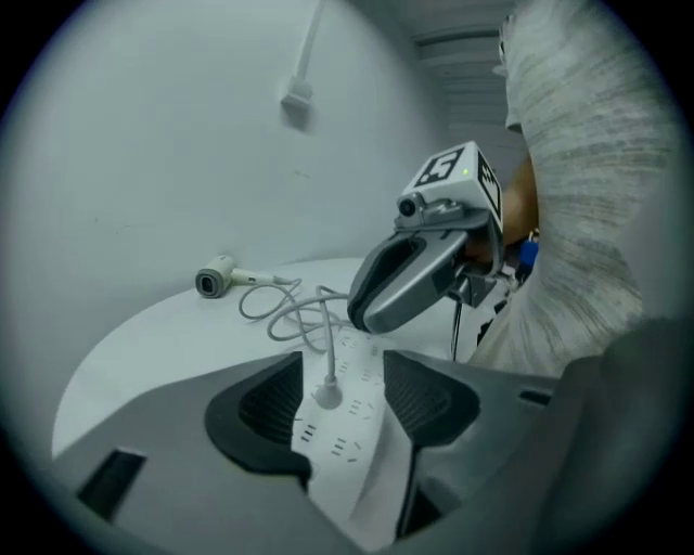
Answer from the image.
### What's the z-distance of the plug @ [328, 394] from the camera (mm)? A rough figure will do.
138

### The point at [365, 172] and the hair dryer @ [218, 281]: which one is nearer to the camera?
hair dryer @ [218, 281]

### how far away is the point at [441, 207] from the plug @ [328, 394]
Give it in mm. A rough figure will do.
198

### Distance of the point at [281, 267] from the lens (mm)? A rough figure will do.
523

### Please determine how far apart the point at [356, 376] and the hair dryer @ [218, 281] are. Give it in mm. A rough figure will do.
332

